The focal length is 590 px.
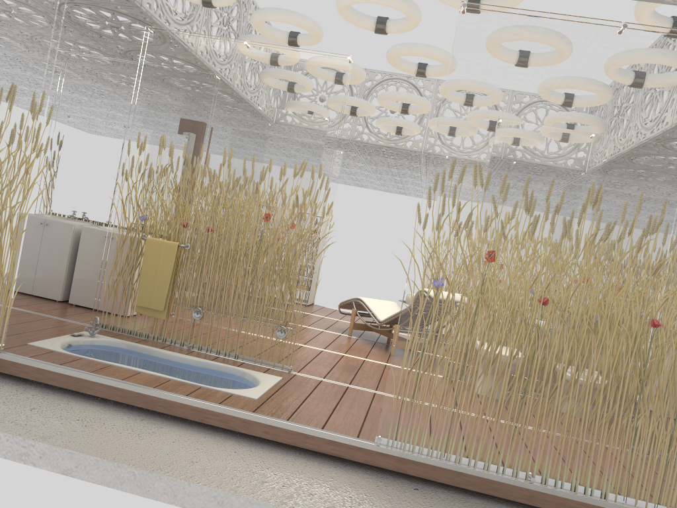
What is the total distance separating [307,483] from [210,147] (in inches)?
114

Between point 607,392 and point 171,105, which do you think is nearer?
point 607,392

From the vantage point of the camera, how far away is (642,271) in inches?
126

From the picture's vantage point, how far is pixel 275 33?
5864mm

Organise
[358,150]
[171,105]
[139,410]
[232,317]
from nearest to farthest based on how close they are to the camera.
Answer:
[139,410], [232,317], [171,105], [358,150]

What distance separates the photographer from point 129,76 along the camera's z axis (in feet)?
20.8

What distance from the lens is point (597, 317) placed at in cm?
323

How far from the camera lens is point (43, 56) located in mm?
3739

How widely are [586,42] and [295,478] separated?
287cm

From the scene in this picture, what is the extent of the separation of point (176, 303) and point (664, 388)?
3429mm

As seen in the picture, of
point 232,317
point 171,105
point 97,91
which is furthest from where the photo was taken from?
point 97,91

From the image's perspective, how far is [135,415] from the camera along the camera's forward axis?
11.9 ft

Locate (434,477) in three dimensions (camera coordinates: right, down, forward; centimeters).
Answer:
(55, 128, 337)

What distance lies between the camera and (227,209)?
485cm

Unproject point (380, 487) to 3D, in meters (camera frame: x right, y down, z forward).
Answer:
(0.23, 1.29, 3.24)

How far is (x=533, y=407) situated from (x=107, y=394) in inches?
101

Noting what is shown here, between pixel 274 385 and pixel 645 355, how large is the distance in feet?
8.06

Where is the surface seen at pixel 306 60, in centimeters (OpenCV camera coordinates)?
(-26, -157, 476)

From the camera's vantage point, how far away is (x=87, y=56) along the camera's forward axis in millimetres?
6405

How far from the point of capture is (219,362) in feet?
15.4

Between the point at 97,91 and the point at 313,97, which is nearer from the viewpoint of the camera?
the point at 313,97

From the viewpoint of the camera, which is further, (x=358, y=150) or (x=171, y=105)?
(x=358, y=150)

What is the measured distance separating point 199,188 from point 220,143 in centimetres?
41
